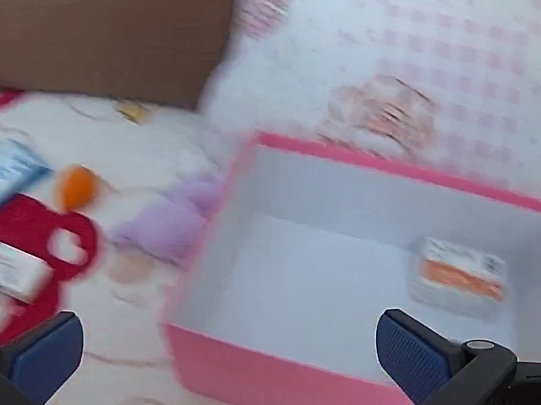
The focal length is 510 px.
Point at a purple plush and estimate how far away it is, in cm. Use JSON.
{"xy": [167, 219], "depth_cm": 48.0}
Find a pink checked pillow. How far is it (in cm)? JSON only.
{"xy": [470, 18], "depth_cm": 42.3}
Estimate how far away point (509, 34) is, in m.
0.411
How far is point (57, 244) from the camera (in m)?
0.505
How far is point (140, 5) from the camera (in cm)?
54.6
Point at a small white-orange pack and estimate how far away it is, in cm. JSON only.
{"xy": [460, 272], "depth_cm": 42.5}
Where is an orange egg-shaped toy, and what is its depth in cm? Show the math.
Pixel: (75, 188)
Edges: (57, 206), (92, 171)
Size in the image = sqrt((92 - 57)^2 + (206 - 171)^2) = 49 px
Real size ≈ 5.4 cm
Depth = focal length * real size / size in the image = 510 * 5.4 / 49 = 56.2 cm
